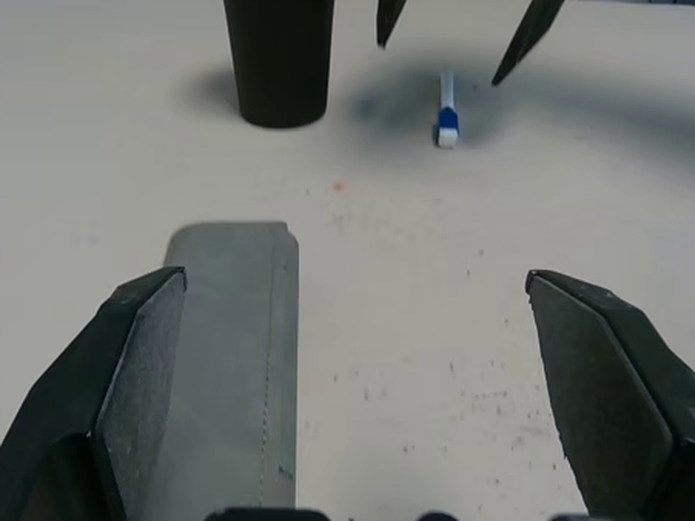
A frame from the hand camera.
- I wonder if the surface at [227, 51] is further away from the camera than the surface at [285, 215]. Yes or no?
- yes
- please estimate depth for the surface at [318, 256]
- 28.8 cm
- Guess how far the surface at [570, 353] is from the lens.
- 10.5 cm
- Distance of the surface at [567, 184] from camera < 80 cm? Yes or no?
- yes
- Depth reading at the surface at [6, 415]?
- 21.4 cm
